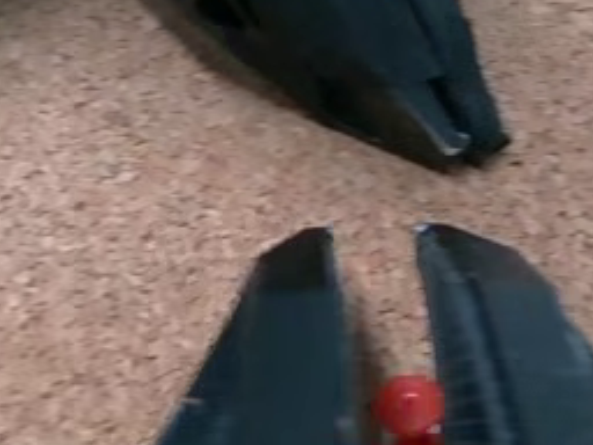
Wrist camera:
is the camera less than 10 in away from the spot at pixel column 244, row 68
yes
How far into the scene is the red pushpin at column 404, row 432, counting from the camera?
89 mm
